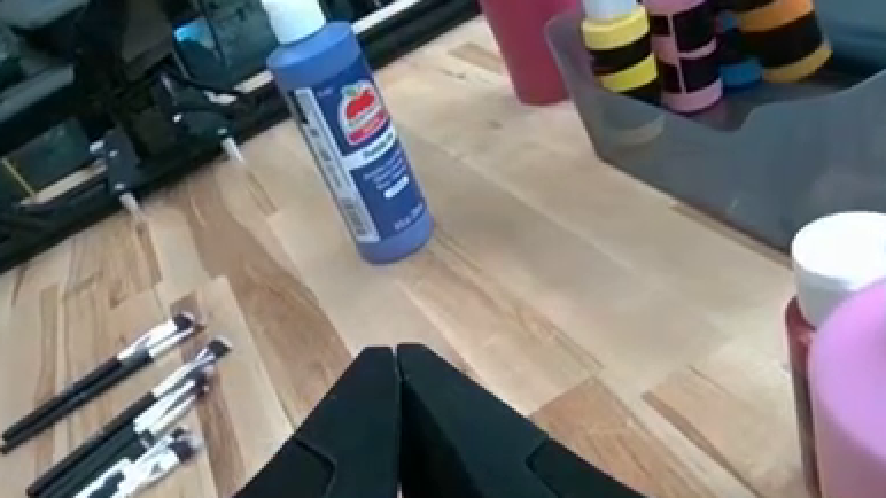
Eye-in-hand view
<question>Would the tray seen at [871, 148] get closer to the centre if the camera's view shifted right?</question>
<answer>yes</answer>
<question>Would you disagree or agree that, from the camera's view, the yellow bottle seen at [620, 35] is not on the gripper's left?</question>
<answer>agree</answer>
